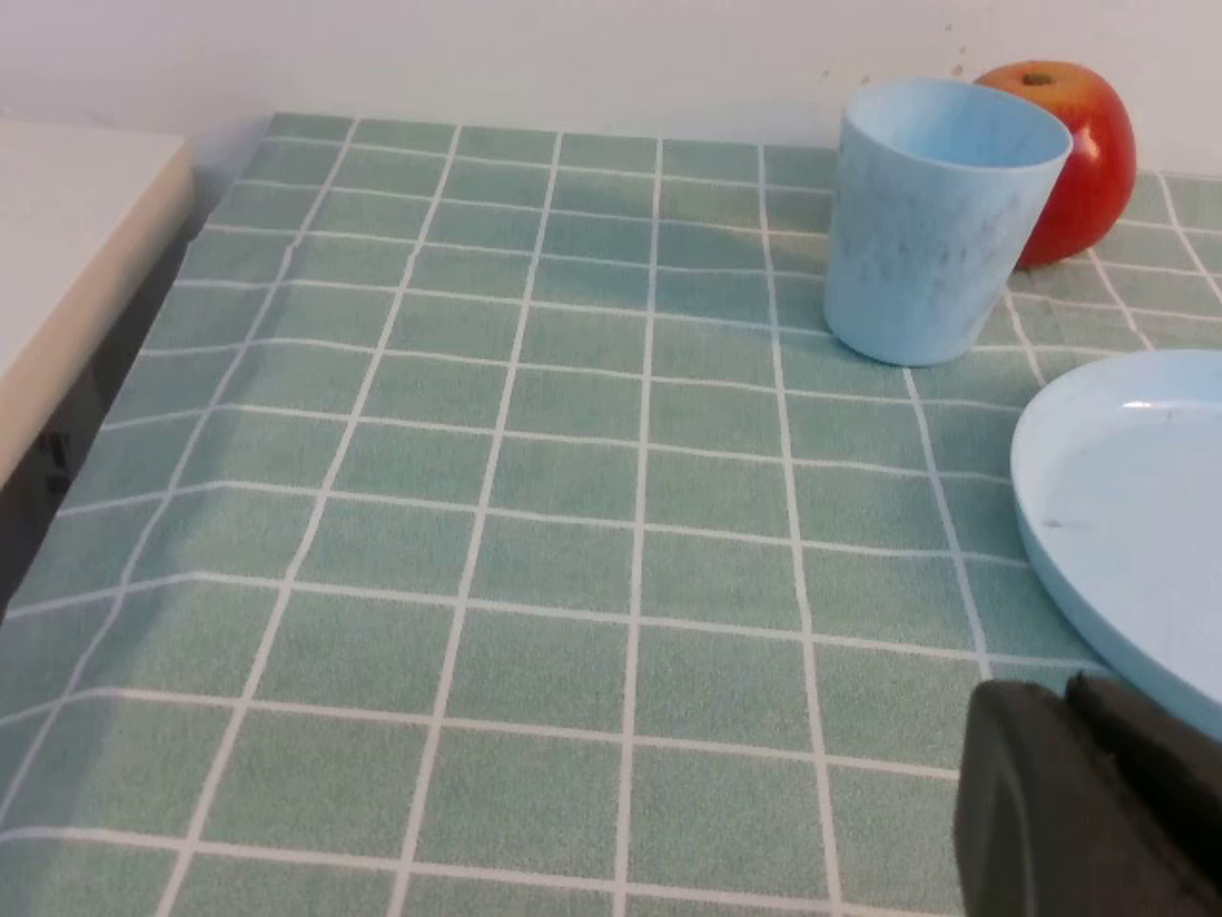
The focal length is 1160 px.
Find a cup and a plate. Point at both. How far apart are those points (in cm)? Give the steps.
Cup: pixel (948, 167), depth ≈ 37.9 cm
Plate: pixel (1117, 444), depth ≈ 40.3 cm
Difference in the image plane ≈ 11.1 cm
Depth difference = 40.3 - 37.9 = 2.4 cm
Distance = sqrt(difference in the image plane^2 + depth difference^2) = sqrt(11.1^2 + 2.4^2) = 11.4 cm
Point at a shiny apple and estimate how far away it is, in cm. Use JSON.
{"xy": [1096, 180], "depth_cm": 46.6}
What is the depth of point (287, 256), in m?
0.474
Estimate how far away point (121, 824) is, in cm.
27.0
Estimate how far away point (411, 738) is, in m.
0.293
